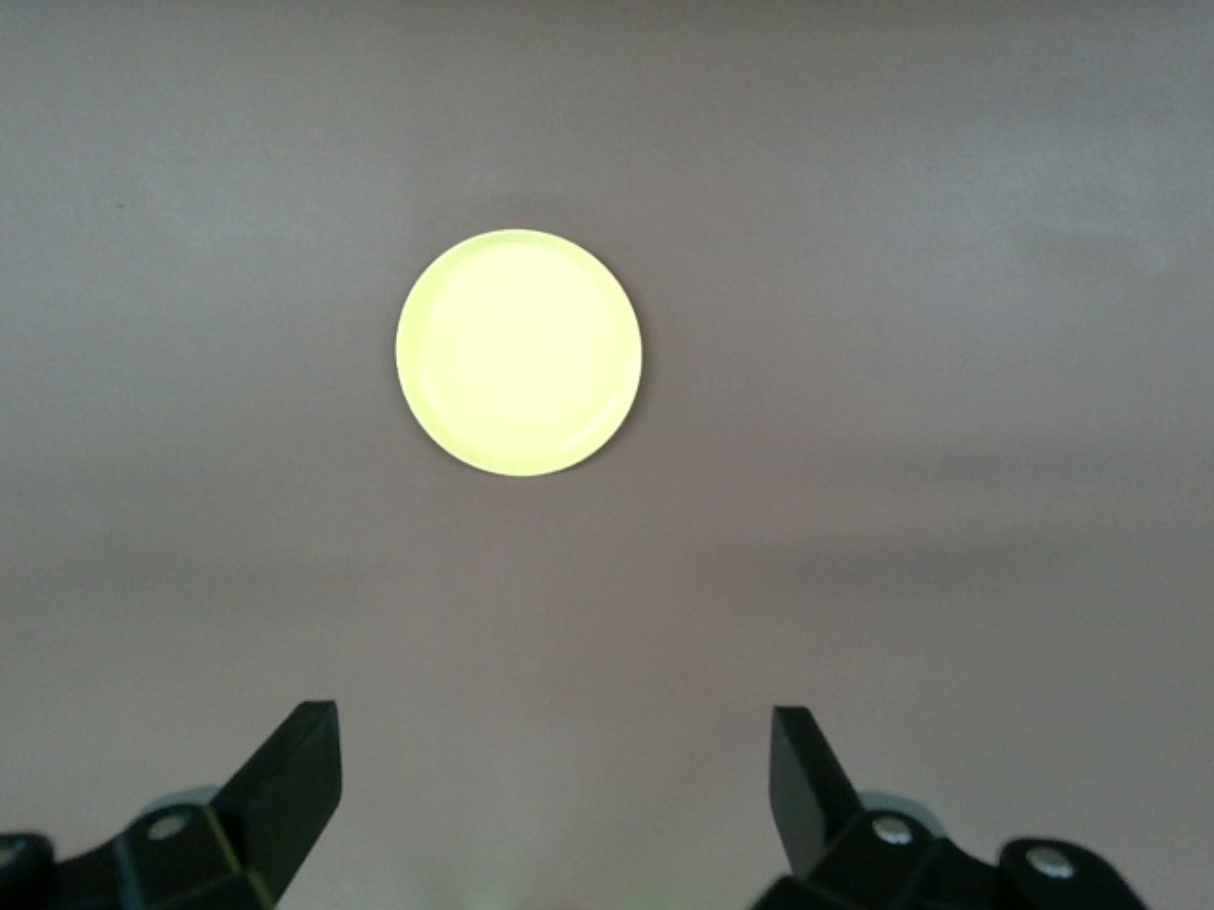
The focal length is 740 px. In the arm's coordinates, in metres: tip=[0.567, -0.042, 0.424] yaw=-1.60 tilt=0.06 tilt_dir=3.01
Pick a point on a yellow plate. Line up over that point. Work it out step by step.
Yellow plate: at (516, 332)
Going straight down, the gripper lands at: (596, 439)
Offset right in the image: about -0.060 m
Offset up in the image: about 0.082 m
Image right, in the arm's axes = (cos(yaw), sin(yaw)) = (cos(-1.60), sin(-1.60)) = (-0.029, -1.000)
Image up, in the arm's axes = (-sin(yaw), cos(yaw)) = (1.000, -0.029)
Move = offset right * image right + offset up * image up = -0.060 * (-0.029, -1.000) + 0.082 * (1.000, -0.029) = (0.084, 0.058) m
New position = tip + move = (0.567, -0.042) + (0.084, 0.058) = (0.651, 0.016) m
Distance to move = sqrt(0.084^2 + 0.058^2) = 0.102 m
Lined up to begin with (within 0.02 m)? 0.102 >= 0.02, so no
